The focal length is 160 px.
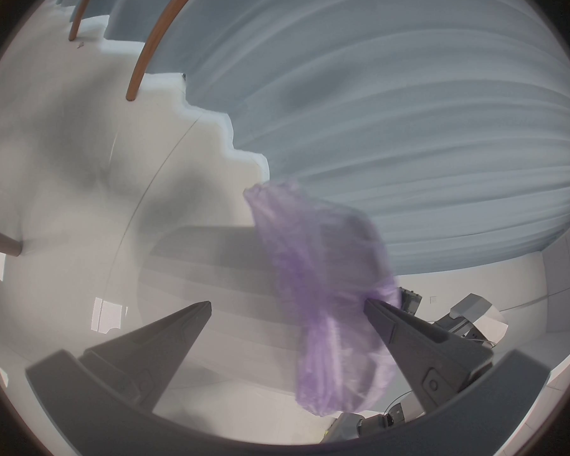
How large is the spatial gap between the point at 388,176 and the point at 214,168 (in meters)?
0.636

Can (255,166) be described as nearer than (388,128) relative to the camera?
No

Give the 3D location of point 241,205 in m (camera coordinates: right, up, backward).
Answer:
(-0.151, 0.079, -0.559)

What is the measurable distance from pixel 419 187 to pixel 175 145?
84.2 centimetres

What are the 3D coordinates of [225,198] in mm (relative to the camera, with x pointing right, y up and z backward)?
(-190, 93, -501)

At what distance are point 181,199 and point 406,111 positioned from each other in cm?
68.9

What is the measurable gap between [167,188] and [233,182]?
22.9 cm

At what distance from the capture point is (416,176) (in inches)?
19.89

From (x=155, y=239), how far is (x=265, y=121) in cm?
42.8

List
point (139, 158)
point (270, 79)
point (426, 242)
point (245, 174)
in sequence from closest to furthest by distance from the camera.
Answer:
point (139, 158)
point (270, 79)
point (245, 174)
point (426, 242)

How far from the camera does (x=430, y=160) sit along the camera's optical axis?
0.451 meters

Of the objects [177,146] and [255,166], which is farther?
[255,166]

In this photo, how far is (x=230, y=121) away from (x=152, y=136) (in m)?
0.273

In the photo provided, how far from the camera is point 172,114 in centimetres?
34.5

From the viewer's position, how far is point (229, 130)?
1.665ft

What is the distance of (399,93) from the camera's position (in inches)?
10.75

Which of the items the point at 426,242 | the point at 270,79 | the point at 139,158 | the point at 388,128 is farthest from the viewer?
the point at 426,242

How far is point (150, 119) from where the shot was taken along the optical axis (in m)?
0.296

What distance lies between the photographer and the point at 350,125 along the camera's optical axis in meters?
0.452

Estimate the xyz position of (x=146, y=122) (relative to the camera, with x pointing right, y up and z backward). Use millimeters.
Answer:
(-353, 265, -289)

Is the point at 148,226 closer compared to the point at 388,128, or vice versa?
the point at 148,226

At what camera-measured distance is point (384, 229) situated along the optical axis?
89.8 cm

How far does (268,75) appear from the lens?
334 millimetres
